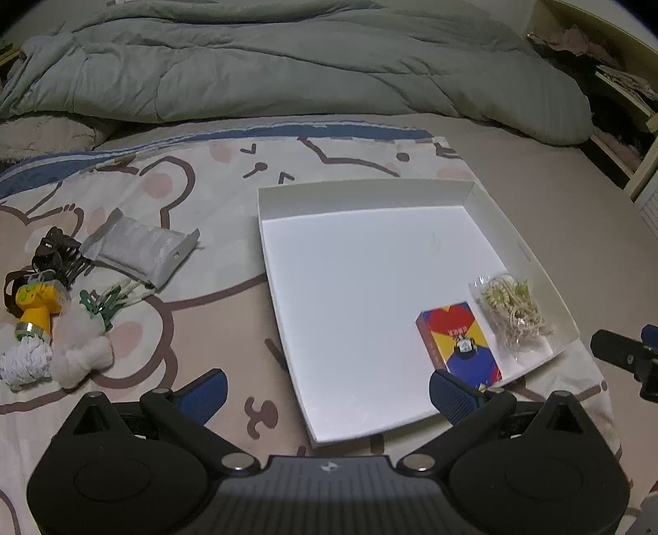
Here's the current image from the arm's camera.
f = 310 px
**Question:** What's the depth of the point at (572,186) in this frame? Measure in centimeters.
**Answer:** 60 cm

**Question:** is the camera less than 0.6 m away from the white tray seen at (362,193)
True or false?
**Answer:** true

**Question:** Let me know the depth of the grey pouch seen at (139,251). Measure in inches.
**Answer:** 12 in

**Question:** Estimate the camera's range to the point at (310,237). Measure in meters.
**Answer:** 0.35 m

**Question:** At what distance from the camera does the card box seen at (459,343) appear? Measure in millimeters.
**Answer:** 275 mm

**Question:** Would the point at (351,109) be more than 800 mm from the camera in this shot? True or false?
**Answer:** false

